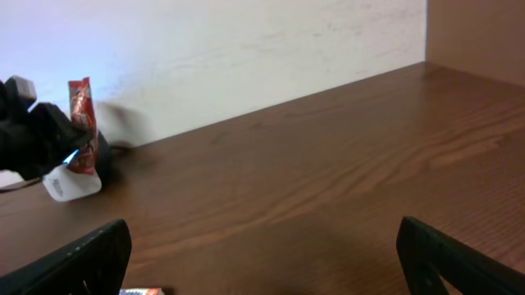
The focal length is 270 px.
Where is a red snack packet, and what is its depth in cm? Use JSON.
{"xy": [80, 165], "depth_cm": 42.8}
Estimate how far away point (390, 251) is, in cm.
25.0
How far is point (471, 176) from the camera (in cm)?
30.3
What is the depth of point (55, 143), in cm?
34.5
